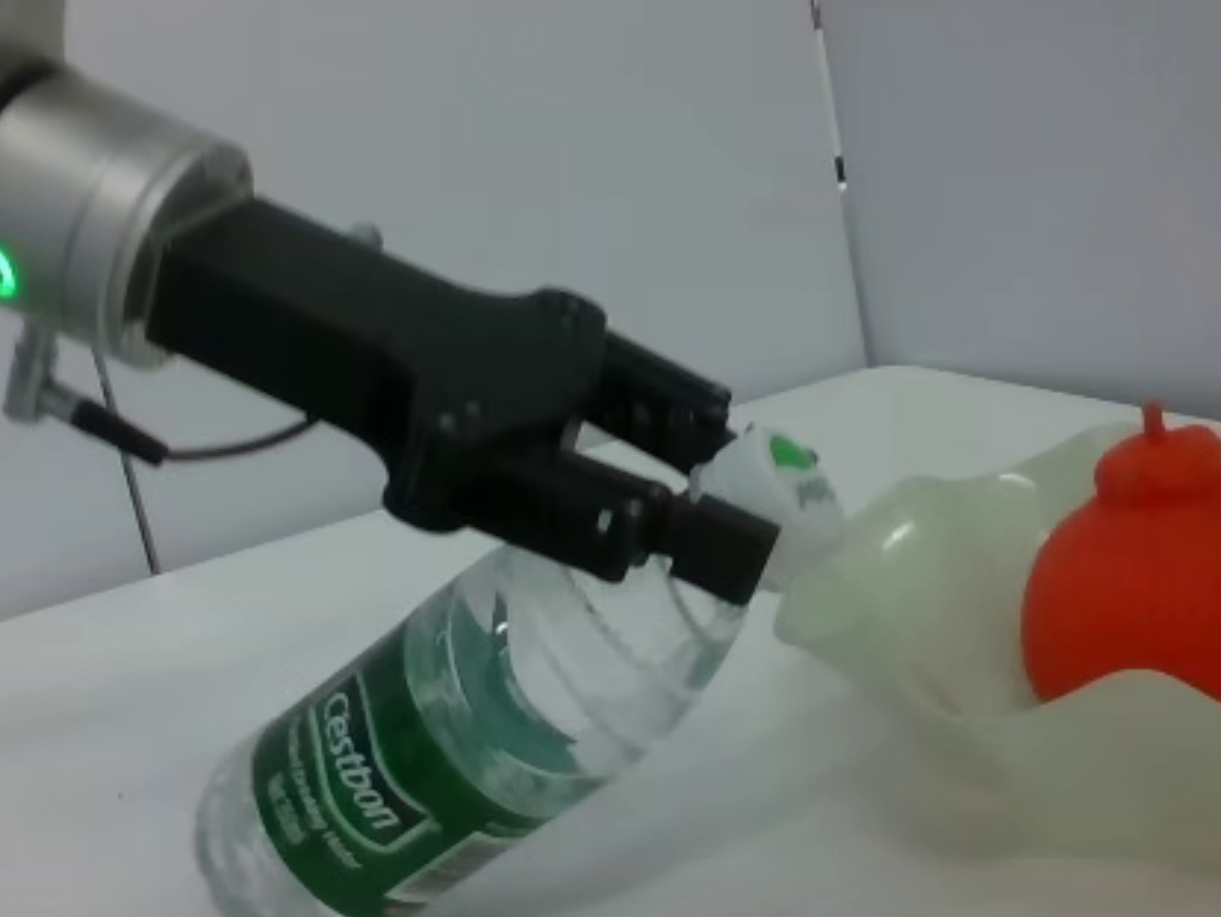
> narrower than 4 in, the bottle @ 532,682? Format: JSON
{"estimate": true}
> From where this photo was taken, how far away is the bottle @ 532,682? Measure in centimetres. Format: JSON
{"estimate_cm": 38.4}
